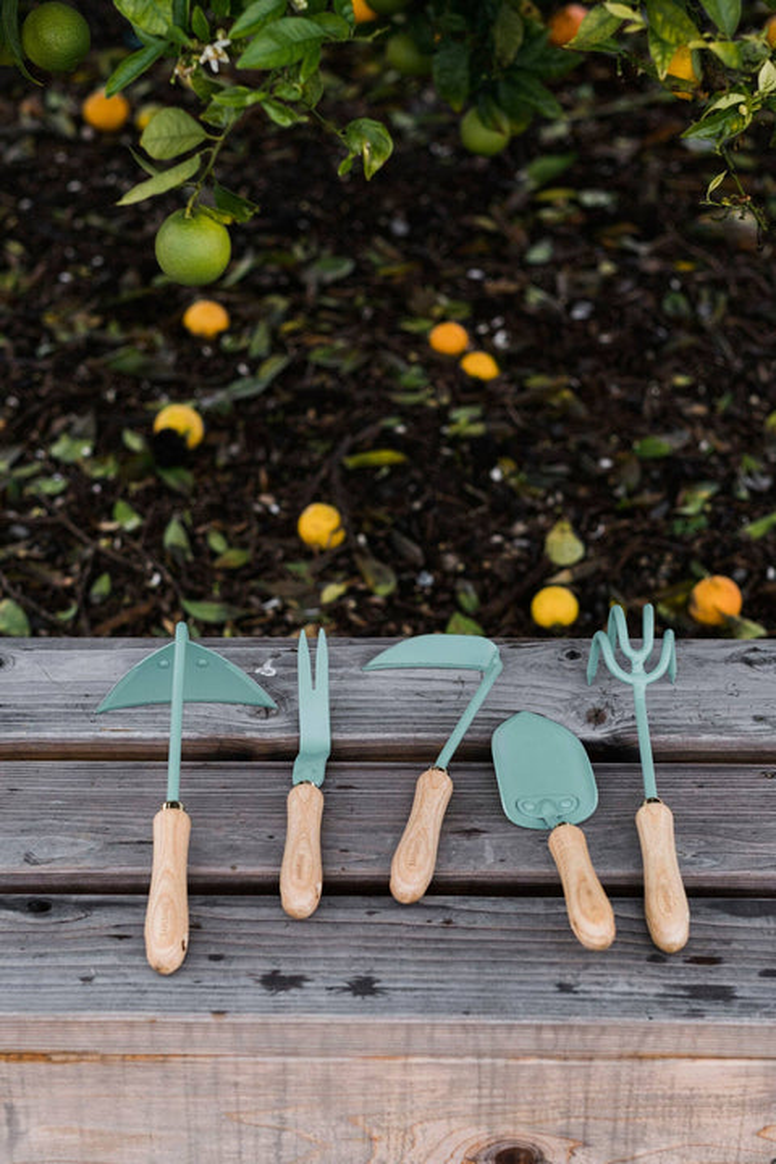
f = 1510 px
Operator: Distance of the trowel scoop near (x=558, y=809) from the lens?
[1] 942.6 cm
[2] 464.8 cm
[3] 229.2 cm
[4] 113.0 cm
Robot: [4]
